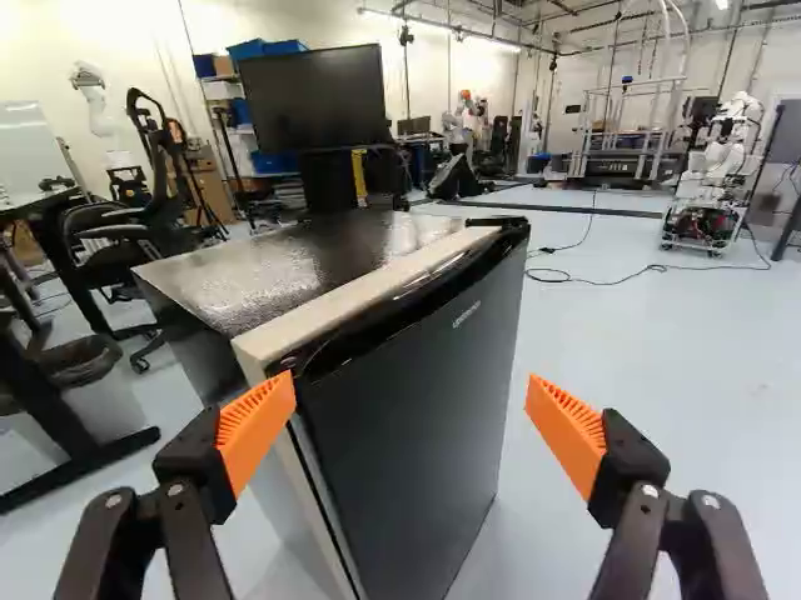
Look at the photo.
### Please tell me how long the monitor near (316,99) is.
About 1.59 m.

